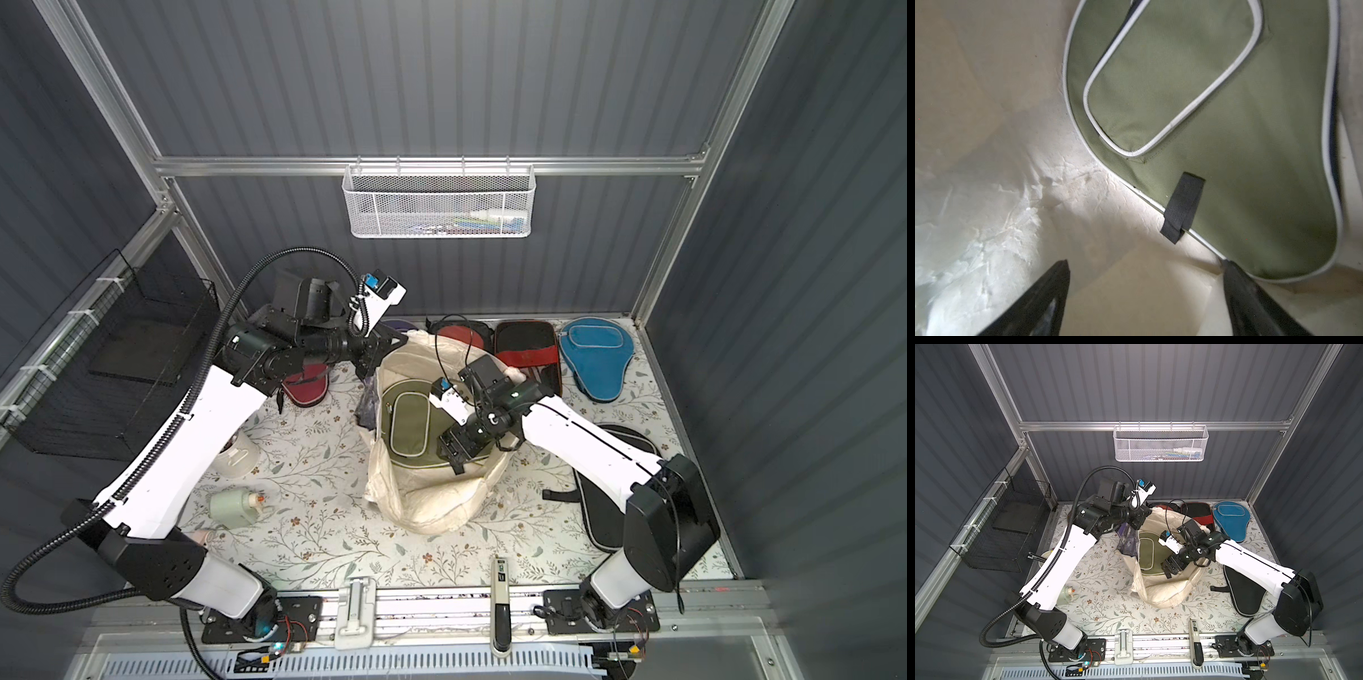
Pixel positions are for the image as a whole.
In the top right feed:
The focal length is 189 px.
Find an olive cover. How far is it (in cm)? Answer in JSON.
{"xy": [1235, 146], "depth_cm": 16.2}
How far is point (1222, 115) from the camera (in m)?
0.16
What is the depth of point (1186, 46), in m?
0.16
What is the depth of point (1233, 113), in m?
0.16
